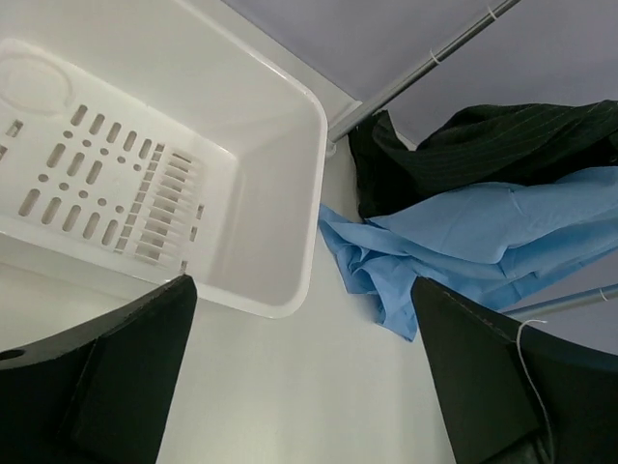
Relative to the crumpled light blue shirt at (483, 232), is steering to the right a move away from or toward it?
toward
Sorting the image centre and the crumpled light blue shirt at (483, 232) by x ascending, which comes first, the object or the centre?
the centre
